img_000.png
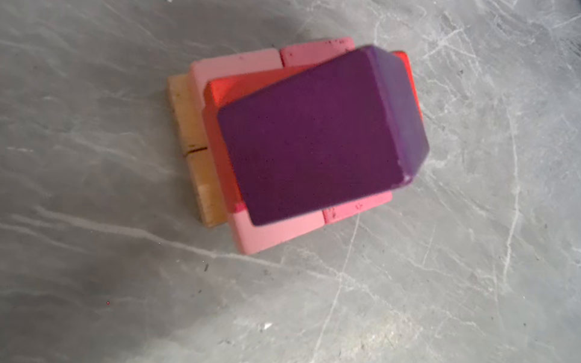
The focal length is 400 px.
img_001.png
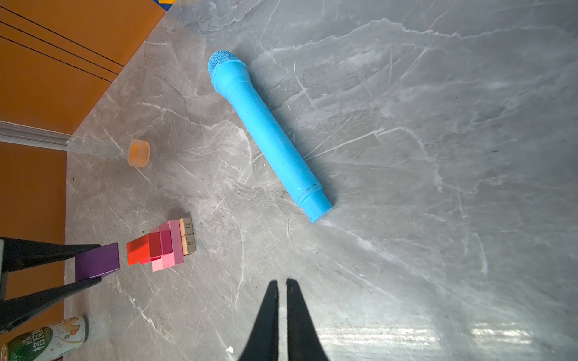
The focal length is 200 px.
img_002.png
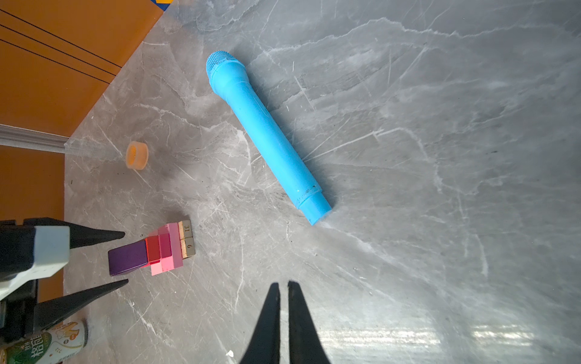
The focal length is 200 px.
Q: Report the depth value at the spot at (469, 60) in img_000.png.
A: 7.9 inches.
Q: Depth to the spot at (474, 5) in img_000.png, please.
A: 8.0 inches.
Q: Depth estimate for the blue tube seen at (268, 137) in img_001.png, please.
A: 8.4 inches.
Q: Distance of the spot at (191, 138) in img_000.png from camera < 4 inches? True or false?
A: False.
